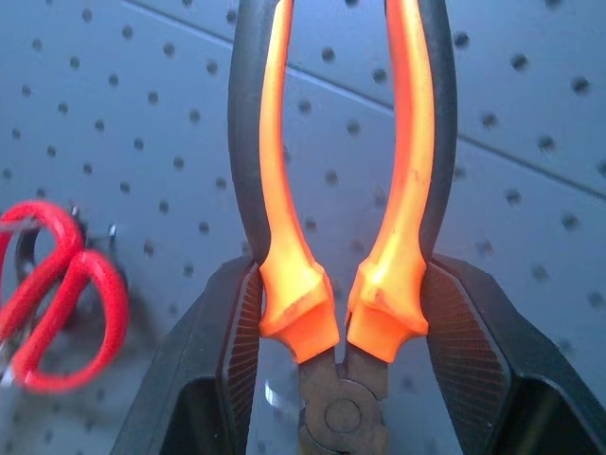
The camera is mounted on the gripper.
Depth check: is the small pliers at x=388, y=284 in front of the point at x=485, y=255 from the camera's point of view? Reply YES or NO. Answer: YES
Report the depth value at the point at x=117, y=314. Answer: 15.4 cm
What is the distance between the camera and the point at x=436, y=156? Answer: 8.0 cm
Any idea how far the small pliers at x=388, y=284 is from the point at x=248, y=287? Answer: 3.1 cm
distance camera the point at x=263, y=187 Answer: 8.1 cm
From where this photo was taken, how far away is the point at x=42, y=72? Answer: 19.1 cm
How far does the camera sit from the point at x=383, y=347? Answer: 8.6 cm
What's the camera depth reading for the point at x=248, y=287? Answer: 8.2 cm
